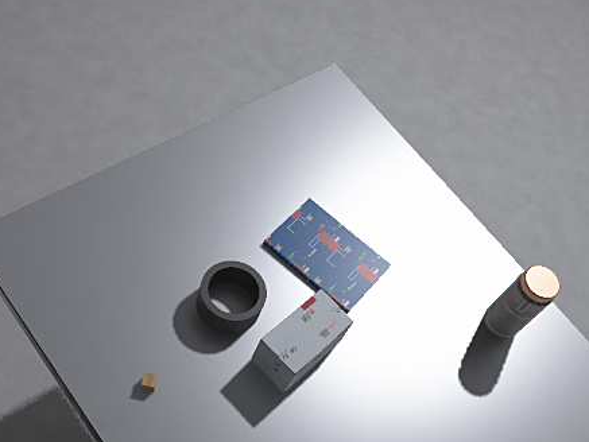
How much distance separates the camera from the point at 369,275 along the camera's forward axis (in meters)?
1.32

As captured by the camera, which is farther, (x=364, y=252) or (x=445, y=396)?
(x=364, y=252)

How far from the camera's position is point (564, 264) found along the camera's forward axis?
2.66 metres

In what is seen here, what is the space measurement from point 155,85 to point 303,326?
5.447ft

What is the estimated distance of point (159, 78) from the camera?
2.68 metres

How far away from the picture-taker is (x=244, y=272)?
1.23 m

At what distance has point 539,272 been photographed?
1.23 meters

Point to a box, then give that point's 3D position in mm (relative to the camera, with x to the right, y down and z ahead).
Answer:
(302, 340), at (11, 166, 1160)

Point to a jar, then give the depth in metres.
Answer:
(522,301), 1.230 metres

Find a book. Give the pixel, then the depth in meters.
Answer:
[326,255], 1.317 meters

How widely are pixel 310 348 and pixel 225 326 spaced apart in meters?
0.13

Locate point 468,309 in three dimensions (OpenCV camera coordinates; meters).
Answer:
(0.277, 0.141, 1.338)

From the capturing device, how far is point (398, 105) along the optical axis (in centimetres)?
285.8

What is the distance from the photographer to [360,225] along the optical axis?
1376 millimetres

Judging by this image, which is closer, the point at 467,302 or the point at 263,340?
the point at 263,340

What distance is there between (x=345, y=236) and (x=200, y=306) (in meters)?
0.28

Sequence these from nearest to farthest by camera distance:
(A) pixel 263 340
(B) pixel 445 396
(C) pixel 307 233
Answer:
(A) pixel 263 340 → (B) pixel 445 396 → (C) pixel 307 233

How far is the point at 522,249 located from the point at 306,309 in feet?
5.33

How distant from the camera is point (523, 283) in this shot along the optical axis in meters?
1.22

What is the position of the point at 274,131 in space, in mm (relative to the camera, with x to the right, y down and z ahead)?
(-35, -153, 1439)
